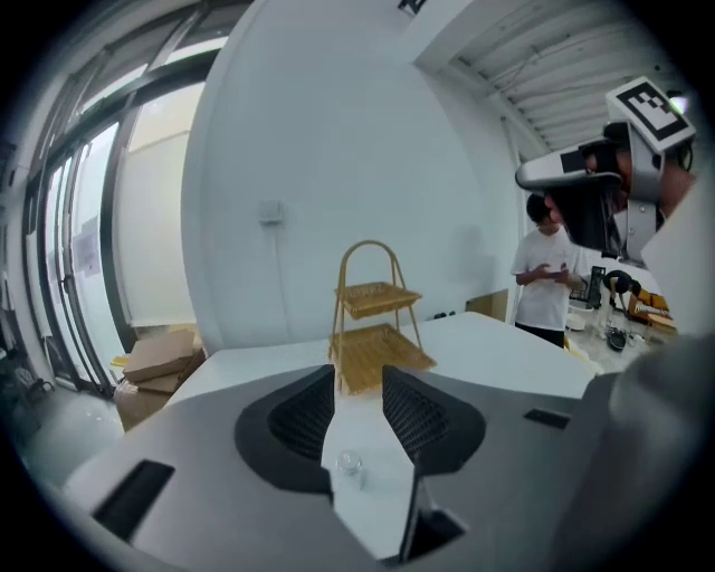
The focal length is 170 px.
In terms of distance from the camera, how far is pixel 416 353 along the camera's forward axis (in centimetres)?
42.6

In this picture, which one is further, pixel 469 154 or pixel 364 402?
pixel 469 154

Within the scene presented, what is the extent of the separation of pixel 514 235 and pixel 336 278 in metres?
1.57

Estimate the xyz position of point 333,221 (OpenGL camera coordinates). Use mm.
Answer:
(-107, 250, -652)

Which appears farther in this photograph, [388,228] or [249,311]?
[388,228]

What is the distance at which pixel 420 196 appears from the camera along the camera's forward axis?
0.77 meters

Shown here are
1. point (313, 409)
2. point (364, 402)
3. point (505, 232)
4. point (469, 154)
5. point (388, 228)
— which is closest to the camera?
point (313, 409)

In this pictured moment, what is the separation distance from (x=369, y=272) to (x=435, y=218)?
0.47 meters

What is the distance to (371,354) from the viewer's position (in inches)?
18.60

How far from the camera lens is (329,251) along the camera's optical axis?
26.25 inches

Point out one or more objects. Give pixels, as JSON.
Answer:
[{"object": "small clear jar", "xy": [349, 463]}]

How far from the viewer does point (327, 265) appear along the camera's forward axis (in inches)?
26.51

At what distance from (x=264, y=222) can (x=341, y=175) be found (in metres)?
0.36

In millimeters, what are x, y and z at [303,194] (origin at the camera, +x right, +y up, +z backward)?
(-221, 347, -596)

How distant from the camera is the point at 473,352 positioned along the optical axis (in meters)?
0.46

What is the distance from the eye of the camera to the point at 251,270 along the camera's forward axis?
1.902 feet

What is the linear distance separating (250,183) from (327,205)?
1.033ft

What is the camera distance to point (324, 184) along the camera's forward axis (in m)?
0.61
